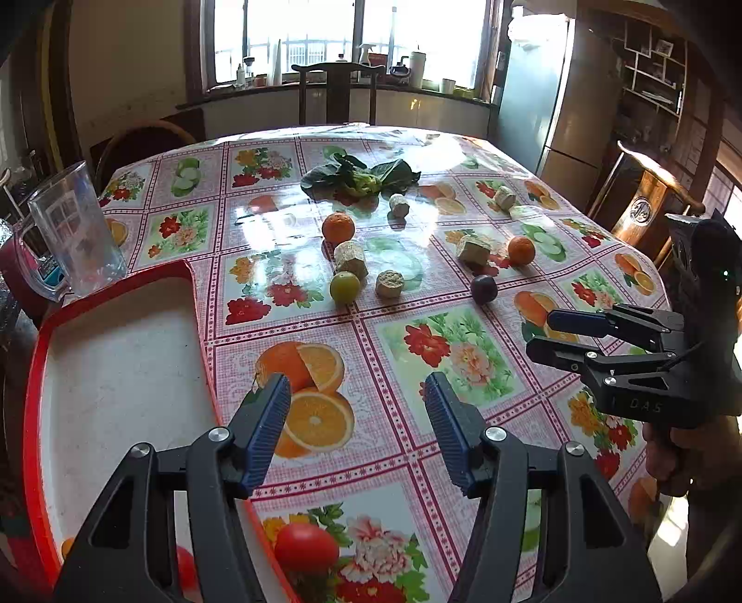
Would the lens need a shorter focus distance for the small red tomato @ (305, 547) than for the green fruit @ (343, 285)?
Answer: Yes
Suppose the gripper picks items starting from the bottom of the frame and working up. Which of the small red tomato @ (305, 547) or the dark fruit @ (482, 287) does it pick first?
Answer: The small red tomato
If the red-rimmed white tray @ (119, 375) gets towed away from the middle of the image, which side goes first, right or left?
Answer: Left
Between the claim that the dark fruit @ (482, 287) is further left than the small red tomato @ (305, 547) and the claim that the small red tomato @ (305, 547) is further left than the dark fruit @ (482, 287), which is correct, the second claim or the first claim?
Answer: The second claim
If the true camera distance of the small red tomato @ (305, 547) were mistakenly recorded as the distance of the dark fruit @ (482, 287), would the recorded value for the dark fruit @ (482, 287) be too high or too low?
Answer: Too low
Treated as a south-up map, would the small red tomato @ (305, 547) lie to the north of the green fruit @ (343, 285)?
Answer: Yes
